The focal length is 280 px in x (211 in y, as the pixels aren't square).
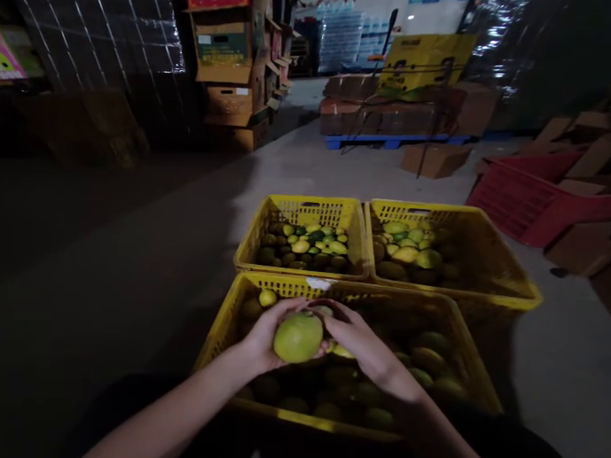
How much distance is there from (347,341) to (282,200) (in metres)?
0.86

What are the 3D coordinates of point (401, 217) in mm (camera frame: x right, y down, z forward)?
(342, -59, 1142)

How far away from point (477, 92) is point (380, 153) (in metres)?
0.73

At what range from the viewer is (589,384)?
0.95 meters

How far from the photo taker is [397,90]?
2350mm

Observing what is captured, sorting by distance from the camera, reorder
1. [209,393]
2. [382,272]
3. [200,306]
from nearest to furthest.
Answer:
[209,393], [200,306], [382,272]

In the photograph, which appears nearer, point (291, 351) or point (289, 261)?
point (291, 351)

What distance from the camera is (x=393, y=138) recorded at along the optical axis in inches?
89.01

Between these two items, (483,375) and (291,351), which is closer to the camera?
(291,351)

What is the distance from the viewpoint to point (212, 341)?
0.54 metres

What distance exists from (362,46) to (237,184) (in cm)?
823.8

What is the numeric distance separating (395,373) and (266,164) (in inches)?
73.01

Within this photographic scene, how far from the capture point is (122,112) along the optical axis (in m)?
1.79

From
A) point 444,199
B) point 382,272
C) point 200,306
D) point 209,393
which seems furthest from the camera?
point 444,199

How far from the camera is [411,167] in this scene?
2.04 m

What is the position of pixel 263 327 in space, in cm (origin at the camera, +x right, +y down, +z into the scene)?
(-5.2, 15.6, 32.9)

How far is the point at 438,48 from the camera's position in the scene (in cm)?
212.7

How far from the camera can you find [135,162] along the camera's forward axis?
1.78 m

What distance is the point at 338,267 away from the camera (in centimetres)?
102.1

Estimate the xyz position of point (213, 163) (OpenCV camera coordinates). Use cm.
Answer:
(-66.1, -62.1, 190.3)

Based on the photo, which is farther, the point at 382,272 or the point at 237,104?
the point at 237,104

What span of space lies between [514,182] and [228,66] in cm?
175.4

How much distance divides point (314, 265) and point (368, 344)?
708 millimetres
